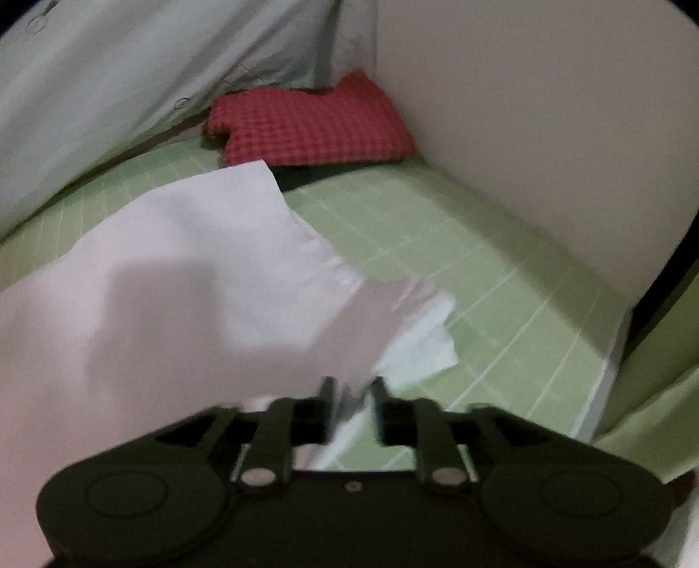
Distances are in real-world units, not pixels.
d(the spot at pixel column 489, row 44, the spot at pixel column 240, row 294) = 41 centimetres
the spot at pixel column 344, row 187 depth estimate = 37 centimetres
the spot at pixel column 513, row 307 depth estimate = 26 centimetres
